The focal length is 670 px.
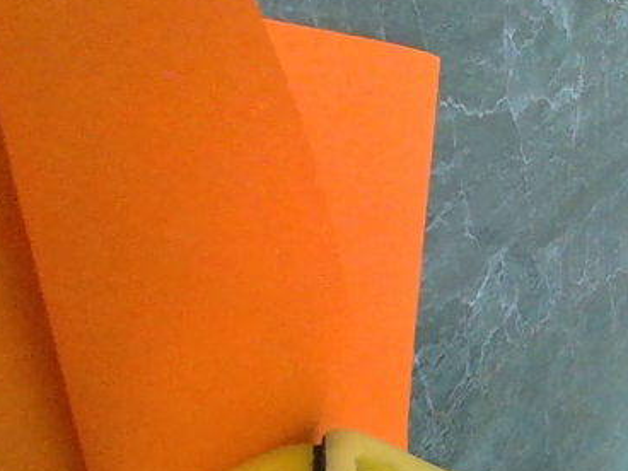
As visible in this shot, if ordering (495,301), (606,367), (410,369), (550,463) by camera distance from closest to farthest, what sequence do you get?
1. (410,369)
2. (495,301)
3. (550,463)
4. (606,367)

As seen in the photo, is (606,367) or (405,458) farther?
(606,367)

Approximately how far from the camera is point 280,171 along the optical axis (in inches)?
3.01

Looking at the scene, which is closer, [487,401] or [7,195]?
[7,195]

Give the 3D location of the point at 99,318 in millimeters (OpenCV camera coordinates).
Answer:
(-21, 8, 66)

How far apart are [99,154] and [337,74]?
0.037m

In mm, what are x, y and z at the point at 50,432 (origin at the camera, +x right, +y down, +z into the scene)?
(-26, 19, 66)

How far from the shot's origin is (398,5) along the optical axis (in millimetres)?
97

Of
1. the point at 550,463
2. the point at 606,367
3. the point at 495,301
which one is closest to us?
the point at 495,301

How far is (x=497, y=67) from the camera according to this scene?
120mm

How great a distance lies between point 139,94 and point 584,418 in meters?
0.163

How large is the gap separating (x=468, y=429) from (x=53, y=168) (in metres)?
0.101

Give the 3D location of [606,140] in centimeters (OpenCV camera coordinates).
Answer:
(7.3, -2.4, 16.4)

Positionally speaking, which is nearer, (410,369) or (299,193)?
(299,193)

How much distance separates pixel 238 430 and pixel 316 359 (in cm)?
1.4

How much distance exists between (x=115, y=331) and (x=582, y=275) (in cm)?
13.1

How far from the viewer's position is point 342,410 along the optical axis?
0.314 feet

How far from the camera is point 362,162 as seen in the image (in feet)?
0.308

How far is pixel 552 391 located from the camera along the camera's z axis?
16.3 cm

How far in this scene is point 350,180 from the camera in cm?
9.2

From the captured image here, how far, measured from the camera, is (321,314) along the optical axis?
0.086 metres

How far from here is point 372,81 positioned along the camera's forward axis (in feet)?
0.307

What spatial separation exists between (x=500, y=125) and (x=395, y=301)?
42 millimetres
